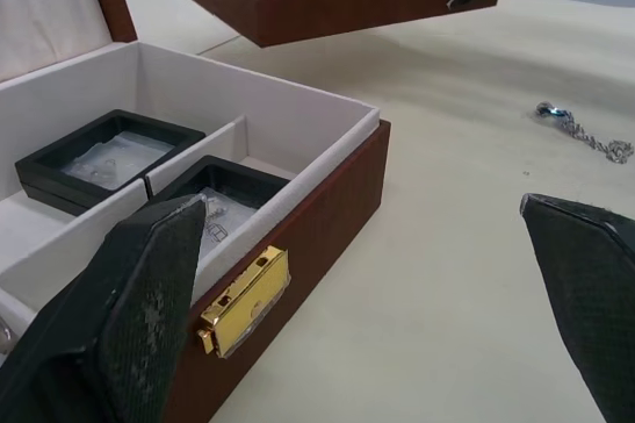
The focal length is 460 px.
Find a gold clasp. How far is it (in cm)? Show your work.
Location: (230, 316)
Edges: (203, 347), (287, 257)
Apparent size = √((287 - 203)² + (347 - 257)²) = 123 px
True size ≈ 3.6 cm
Distance = focal length × true size / apparent size = 460 × 3.6 / 123 = 13.5 cm
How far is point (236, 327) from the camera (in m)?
0.132
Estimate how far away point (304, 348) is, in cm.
17.3
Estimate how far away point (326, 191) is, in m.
0.173
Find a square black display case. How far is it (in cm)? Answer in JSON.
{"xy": [44, 183], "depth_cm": 22.0}
